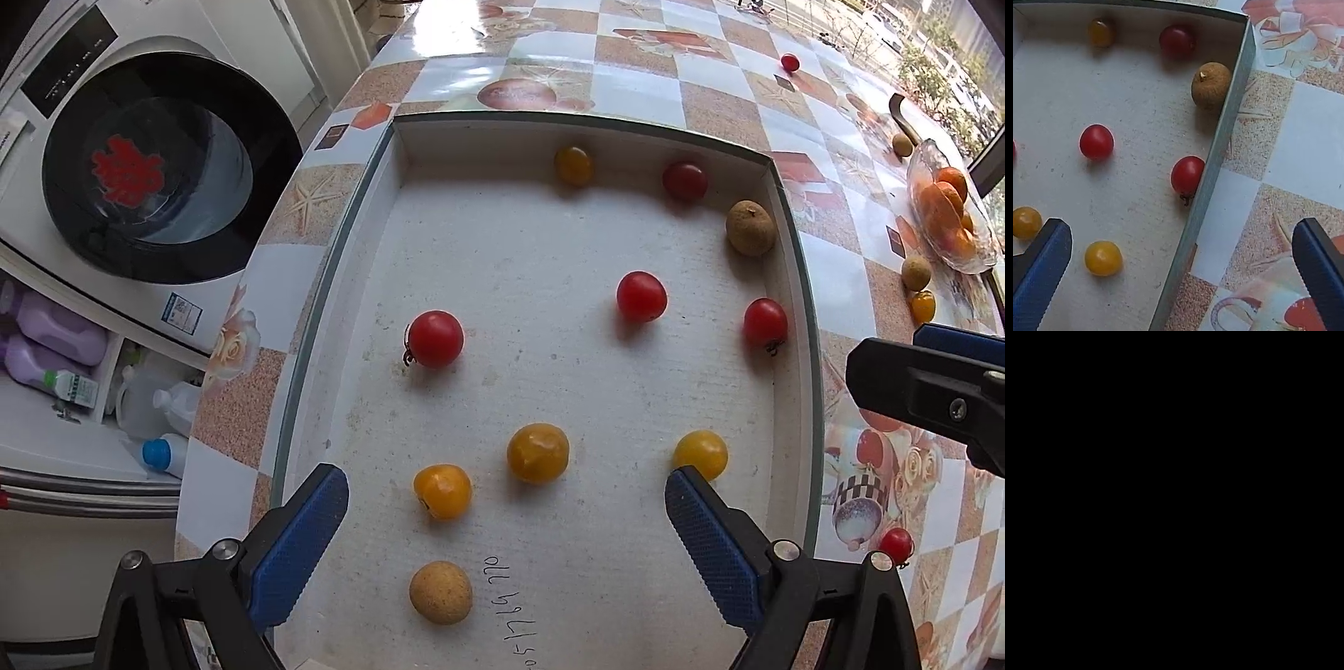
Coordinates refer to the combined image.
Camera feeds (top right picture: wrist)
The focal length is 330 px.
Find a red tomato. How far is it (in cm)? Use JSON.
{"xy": [1188, 175], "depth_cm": 17.2}
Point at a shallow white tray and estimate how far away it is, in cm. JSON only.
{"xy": [1220, 134], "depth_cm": 16.2}
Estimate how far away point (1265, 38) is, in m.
0.199
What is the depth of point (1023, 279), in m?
0.078
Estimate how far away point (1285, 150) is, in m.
0.179
